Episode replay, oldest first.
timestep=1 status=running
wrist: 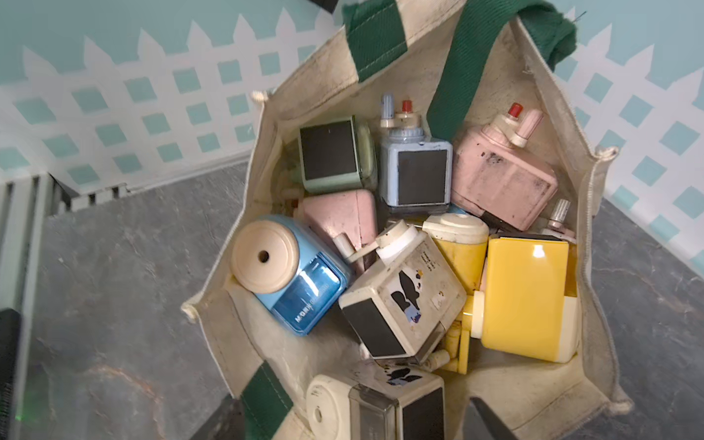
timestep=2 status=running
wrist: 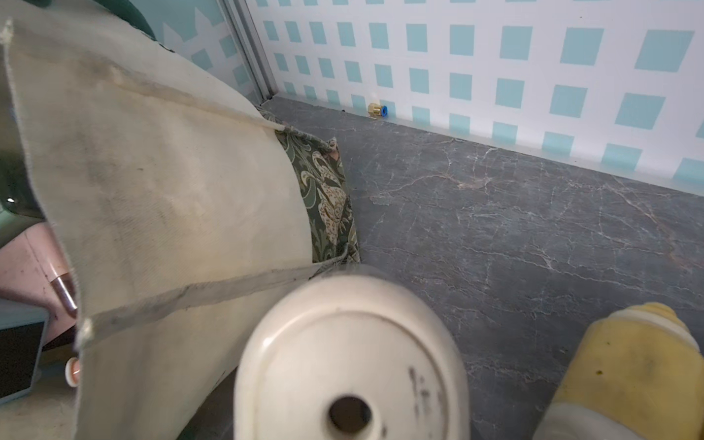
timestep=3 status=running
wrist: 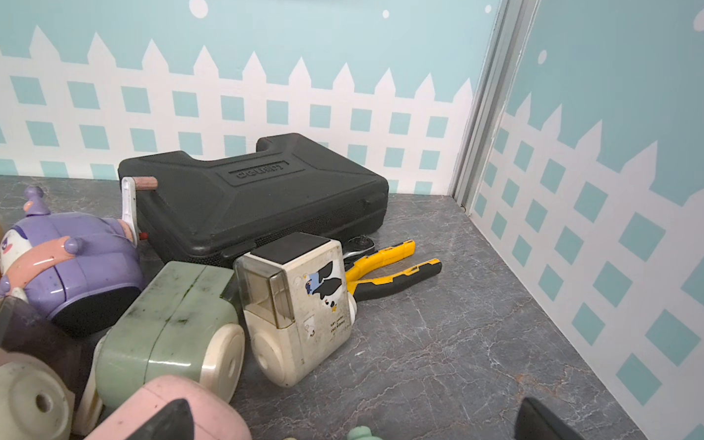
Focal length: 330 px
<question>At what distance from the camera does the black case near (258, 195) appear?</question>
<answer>32.0 cm.</answer>
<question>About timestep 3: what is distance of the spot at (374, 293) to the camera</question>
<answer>31.0 cm.</answer>
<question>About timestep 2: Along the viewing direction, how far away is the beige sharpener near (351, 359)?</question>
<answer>6.4 cm.</answer>
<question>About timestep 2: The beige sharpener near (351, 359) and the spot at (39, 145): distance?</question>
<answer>14.1 cm.</answer>
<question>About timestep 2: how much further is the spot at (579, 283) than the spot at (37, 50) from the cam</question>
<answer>11.8 cm.</answer>
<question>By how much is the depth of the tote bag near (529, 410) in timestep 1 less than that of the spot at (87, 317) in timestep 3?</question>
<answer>3.4 cm.</answer>
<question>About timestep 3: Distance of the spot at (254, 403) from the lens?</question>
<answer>21.6 cm.</answer>
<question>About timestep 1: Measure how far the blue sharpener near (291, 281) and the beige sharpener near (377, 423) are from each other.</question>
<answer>10.2 cm.</answer>
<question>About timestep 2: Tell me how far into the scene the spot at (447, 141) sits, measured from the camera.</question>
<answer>41.1 cm.</answer>
